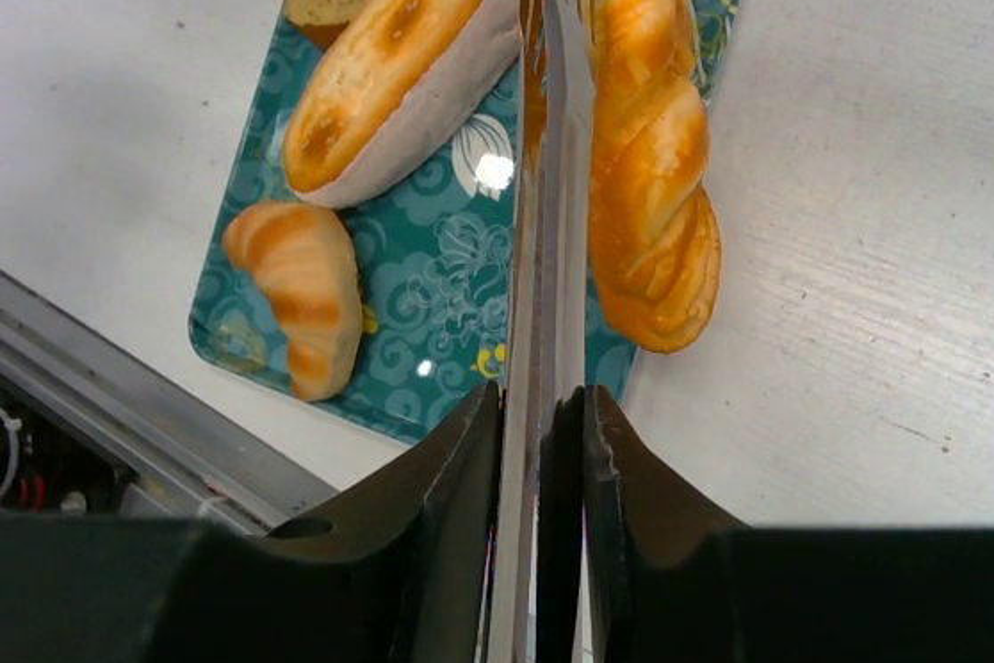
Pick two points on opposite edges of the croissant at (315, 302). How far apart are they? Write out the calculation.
Physical size: about 9.7 cm
Edge pixels: (266, 202), (350, 373)
Apparent size = sqrt((350 - 266)^2 + (373 - 202)^2) = 191 px
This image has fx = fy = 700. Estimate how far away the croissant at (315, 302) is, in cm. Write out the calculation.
Distance from the camera = focal length * physical size / apparent size = 700 * 9.7 / 191 = 35.5 cm
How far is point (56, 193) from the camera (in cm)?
48.5
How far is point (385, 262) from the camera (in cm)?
38.2
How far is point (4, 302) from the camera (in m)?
0.50
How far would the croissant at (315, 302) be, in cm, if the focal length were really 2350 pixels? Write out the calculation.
Distance from the camera = focal length * physical size / apparent size = 2350 * 9.7 / 191 = 119.3 cm
